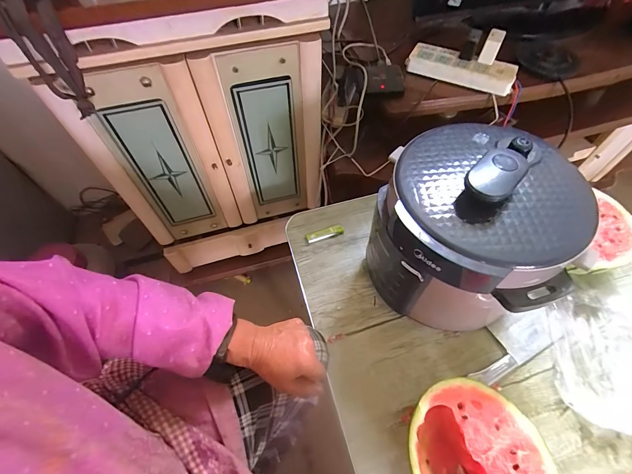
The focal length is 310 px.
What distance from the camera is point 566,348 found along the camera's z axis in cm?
53.2

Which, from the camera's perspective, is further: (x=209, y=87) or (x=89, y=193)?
(x=89, y=193)

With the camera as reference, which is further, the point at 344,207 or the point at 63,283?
the point at 344,207

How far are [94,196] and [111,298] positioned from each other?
1109 mm

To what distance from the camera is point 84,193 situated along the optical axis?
118.4 centimetres

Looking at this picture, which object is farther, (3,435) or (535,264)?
(535,264)

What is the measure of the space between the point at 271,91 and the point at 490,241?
483 millimetres

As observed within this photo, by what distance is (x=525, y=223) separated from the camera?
0.381 m

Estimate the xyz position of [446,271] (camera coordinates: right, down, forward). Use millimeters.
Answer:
(164, 43, 390)

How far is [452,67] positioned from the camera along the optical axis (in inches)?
26.52

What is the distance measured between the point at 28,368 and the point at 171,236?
0.664m

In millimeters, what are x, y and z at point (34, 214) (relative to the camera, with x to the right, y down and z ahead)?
(-1067, -83, 1174)

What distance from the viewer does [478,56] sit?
67.1 centimetres

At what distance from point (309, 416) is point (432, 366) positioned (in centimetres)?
44.6

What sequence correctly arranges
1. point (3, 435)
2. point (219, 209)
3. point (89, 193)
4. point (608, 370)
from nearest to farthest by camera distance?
point (3, 435) < point (608, 370) < point (219, 209) < point (89, 193)

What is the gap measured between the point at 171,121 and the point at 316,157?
1.087ft

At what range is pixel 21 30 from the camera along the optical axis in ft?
1.361

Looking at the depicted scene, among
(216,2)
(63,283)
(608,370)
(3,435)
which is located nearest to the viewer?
(3,435)

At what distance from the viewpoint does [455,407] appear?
416 mm

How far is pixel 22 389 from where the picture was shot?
0.228 meters

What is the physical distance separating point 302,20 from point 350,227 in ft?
1.300

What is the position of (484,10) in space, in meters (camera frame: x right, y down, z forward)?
(0.408, -0.550, 0.752)

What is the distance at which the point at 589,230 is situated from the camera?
0.381 meters
